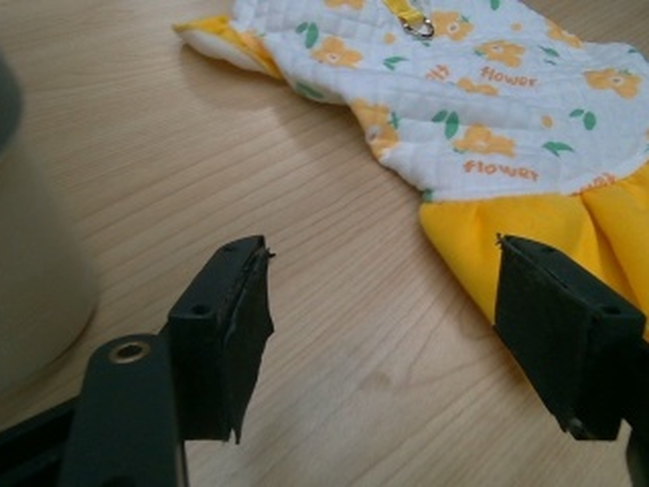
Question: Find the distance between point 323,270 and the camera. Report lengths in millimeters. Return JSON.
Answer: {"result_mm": 170}

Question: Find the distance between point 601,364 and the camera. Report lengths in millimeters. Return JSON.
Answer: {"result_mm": 69}

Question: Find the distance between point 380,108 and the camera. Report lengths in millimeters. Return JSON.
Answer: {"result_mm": 207}

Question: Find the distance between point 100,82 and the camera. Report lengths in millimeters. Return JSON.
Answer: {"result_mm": 239}

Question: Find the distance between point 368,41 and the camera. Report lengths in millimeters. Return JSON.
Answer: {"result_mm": 250}

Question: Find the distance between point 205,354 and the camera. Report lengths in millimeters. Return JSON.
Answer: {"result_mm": 70}

